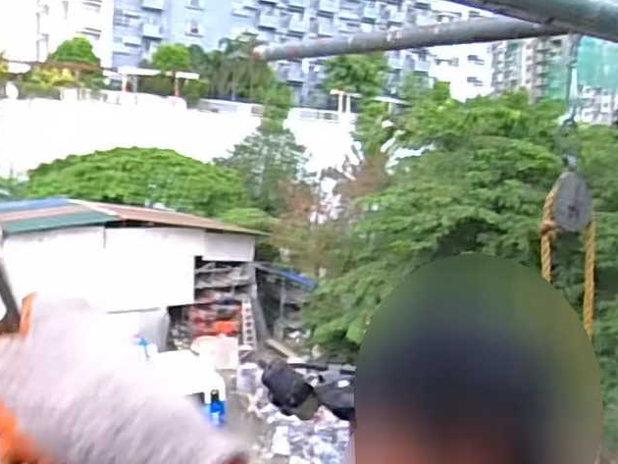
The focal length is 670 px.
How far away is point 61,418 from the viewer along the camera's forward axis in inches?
11.43

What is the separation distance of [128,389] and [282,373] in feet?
1.092

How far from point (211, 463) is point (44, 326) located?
0.353 feet

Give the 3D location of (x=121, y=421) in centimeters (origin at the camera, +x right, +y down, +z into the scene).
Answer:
(-7.7, 7.8, 28.6)

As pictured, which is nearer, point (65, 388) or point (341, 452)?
point (65, 388)

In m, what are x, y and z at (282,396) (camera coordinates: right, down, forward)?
(-0.023, 0.150, 0.621)

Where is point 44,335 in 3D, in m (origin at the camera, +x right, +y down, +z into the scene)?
(-0.122, 0.048, 0.322)

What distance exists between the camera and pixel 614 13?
0.666 m

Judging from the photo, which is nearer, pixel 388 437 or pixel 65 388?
pixel 65 388

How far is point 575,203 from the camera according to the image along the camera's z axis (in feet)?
3.468

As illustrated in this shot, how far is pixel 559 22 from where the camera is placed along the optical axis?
67.2cm

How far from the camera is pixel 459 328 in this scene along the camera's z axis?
63.4cm

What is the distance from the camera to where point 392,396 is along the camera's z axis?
645 millimetres

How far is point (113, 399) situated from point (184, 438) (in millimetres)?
34

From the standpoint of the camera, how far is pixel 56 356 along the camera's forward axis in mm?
310

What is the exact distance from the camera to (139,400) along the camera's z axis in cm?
29.4

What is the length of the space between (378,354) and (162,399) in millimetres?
379

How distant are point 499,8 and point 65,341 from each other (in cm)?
51.4

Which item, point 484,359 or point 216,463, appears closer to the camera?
point 216,463

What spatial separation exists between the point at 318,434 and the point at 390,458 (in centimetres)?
7.5

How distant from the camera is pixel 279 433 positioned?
676 mm
